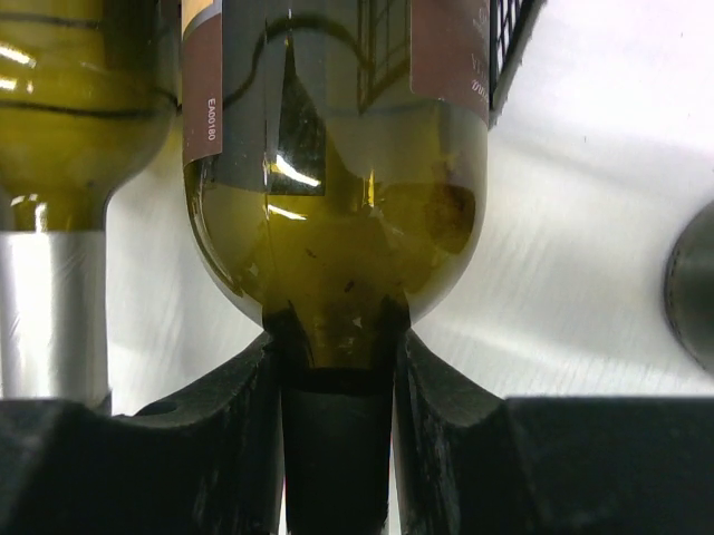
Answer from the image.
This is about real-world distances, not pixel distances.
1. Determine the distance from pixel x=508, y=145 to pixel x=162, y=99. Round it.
The distance from pixel x=508, y=145 to pixel x=162, y=99 is 0.12 m.
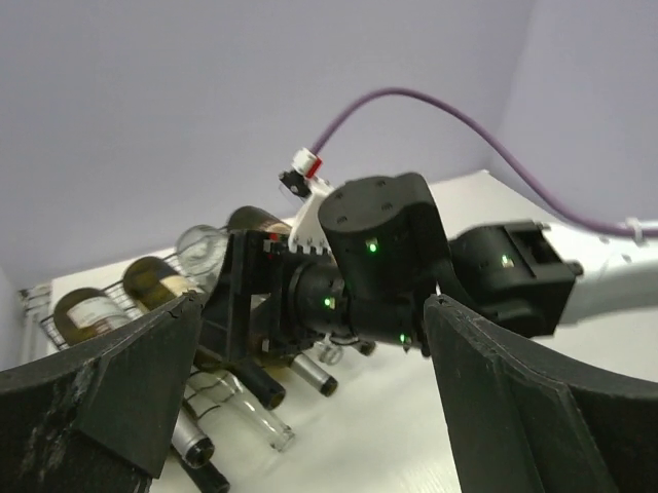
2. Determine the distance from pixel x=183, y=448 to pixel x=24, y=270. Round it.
The distance from pixel x=183, y=448 to pixel x=24, y=270 is 0.60 m.
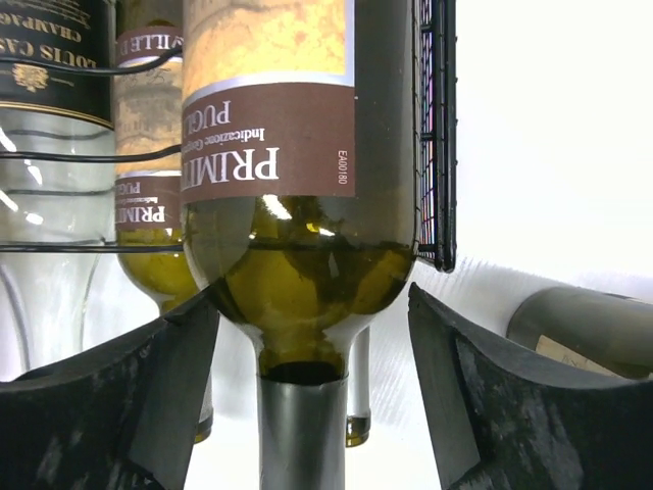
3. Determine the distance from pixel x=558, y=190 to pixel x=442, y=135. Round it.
The distance from pixel x=558, y=190 to pixel x=442, y=135 is 0.17 m.
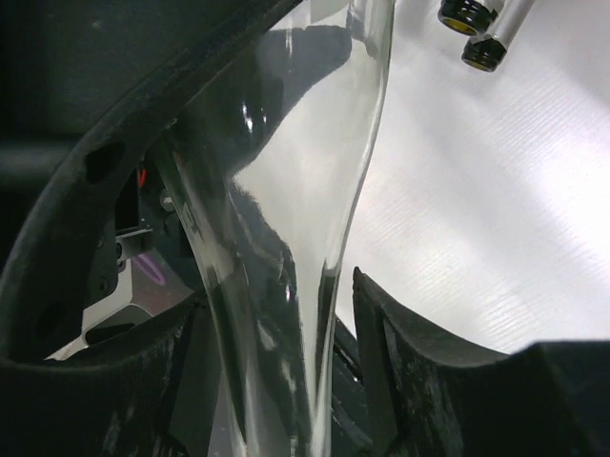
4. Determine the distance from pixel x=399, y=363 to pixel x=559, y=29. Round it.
The distance from pixel x=399, y=363 to pixel x=559, y=29 is 0.34 m.
